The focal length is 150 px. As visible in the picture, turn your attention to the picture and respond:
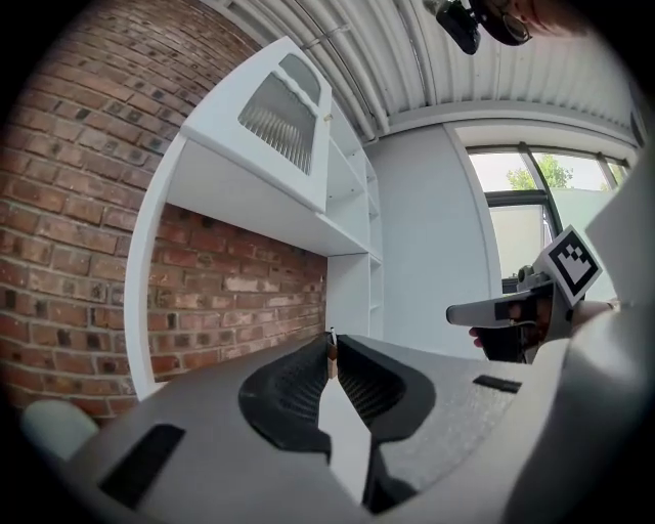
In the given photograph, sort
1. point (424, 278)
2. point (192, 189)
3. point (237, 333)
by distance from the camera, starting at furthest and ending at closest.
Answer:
point (424, 278) → point (237, 333) → point (192, 189)

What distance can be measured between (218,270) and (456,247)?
55.80 inches

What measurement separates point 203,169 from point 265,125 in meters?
0.132

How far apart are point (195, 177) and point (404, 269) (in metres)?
1.284

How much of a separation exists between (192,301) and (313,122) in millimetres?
597

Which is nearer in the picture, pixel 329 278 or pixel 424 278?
pixel 329 278

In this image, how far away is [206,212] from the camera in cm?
32.4

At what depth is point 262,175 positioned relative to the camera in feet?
0.711

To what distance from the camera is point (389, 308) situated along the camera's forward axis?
1163mm

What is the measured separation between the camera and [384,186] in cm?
135.6

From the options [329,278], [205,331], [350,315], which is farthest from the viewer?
[329,278]

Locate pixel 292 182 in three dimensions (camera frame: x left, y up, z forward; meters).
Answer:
(0.066, 0.140, 0.261)

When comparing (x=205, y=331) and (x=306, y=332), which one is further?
(x=306, y=332)

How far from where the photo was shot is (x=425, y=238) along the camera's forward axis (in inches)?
43.40

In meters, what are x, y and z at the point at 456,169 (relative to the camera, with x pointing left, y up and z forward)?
(-1.127, 0.795, 1.012)

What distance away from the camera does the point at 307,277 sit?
30.91 inches

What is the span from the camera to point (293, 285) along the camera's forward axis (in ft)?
2.272

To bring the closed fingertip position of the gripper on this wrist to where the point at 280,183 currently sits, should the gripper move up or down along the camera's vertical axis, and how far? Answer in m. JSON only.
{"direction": "up", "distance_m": 0.184}

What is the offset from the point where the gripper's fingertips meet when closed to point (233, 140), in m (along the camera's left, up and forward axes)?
(0.138, 0.217, 0.052)

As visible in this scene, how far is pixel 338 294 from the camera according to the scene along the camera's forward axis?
74.4cm

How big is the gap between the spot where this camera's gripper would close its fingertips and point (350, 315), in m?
0.627

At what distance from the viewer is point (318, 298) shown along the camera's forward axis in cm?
85.7

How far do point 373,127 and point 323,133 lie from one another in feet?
4.791

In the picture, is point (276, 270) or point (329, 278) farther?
point (329, 278)

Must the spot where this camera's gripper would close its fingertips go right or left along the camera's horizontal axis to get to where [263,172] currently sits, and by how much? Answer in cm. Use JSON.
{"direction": "left", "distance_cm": 11.0}

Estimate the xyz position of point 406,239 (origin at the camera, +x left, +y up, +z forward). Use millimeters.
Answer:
(-637, 160, 1180)

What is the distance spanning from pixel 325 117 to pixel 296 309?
0.757 meters
